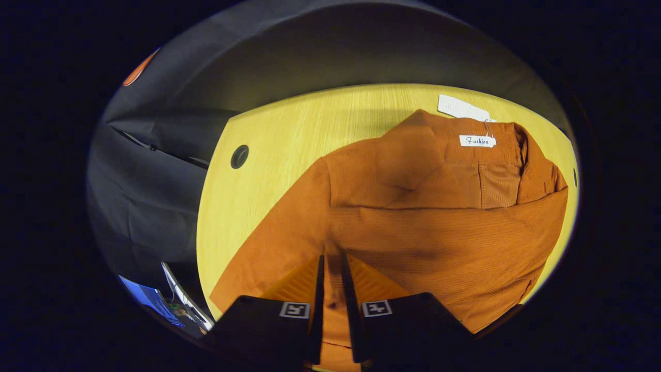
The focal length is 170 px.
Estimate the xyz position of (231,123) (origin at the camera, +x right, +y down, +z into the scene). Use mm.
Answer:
(-255, -192, 334)

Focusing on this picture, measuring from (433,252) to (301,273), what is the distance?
0.116m

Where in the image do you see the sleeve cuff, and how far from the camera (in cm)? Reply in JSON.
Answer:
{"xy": [333, 305], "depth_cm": 14.0}

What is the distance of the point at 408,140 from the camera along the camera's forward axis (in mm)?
151

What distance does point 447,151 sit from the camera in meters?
0.144

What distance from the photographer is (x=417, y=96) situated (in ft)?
0.584

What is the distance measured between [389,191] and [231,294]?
335 millimetres

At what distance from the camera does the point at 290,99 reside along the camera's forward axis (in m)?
0.266

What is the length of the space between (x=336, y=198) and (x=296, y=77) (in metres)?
0.221

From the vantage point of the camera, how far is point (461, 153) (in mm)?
138

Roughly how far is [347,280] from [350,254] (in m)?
0.054

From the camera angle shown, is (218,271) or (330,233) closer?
(330,233)

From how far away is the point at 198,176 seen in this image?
1.492ft

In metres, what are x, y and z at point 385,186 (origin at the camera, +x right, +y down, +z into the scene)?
(0.054, -0.004, 0.161)

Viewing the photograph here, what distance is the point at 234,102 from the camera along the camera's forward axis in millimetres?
259

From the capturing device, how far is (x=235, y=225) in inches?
9.40

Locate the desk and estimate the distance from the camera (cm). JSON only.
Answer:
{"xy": [268, 150], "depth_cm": 24.8}

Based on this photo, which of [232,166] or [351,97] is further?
[232,166]

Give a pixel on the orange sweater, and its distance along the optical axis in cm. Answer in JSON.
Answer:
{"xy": [423, 206], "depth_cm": 14.1}

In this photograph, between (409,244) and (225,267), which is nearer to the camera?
(409,244)
